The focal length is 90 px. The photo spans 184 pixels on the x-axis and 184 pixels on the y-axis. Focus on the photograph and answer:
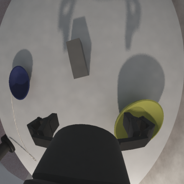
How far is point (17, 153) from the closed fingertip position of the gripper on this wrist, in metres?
0.467

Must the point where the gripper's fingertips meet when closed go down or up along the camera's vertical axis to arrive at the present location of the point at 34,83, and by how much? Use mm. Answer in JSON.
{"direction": "up", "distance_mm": 64}

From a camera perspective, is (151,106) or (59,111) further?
(59,111)

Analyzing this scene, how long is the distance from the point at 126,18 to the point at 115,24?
1.40 inches

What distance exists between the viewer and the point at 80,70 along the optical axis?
153 millimetres

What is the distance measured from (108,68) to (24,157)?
50.0 centimetres

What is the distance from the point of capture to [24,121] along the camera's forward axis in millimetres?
219

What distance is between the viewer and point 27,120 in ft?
0.712

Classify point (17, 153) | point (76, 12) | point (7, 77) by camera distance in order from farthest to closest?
point (17, 153), point (7, 77), point (76, 12)

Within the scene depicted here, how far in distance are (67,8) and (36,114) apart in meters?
0.282

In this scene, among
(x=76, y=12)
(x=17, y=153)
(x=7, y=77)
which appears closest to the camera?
(x=76, y=12)

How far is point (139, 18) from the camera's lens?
14.8 centimetres

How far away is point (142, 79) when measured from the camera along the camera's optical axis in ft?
0.585

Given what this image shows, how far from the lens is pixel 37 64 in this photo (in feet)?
0.605

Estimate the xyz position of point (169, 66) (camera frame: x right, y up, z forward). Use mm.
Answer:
(195, 67, 166)

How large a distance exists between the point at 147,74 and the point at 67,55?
17.7cm

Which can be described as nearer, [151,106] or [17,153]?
[151,106]

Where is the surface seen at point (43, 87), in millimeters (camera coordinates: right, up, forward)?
(-112, 10, 194)

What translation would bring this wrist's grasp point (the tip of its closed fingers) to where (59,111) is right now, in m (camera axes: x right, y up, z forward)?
(-0.073, -0.002, 0.066)

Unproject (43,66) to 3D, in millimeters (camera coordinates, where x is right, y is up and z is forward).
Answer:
(-110, 57, 184)

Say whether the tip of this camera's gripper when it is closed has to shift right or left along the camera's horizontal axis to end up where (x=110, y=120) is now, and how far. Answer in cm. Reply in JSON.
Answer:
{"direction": "right", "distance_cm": 4.5}

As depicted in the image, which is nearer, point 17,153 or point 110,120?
point 110,120

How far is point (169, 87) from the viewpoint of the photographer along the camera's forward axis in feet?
0.578

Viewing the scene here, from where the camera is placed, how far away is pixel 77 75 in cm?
15.5

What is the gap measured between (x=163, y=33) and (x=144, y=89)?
0.533 feet

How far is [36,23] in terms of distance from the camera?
163 millimetres

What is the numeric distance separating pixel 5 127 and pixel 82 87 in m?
0.381
